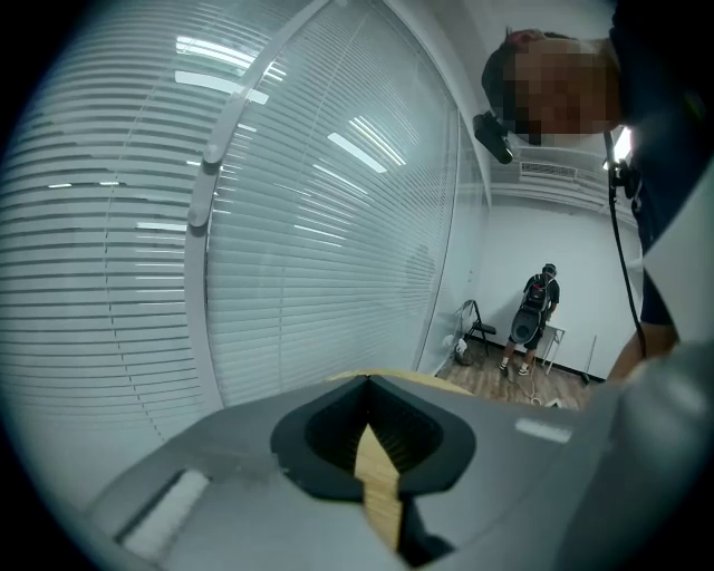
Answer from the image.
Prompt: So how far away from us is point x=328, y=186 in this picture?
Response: approx. 36.9 cm

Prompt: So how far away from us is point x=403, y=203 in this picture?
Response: approx. 59.2 cm

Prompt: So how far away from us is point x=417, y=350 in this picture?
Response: approx. 108.6 cm

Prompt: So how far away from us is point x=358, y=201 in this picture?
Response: approx. 44.3 cm

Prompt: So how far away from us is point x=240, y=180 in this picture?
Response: approx. 23.6 cm

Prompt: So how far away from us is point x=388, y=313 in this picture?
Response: approx. 69.3 cm

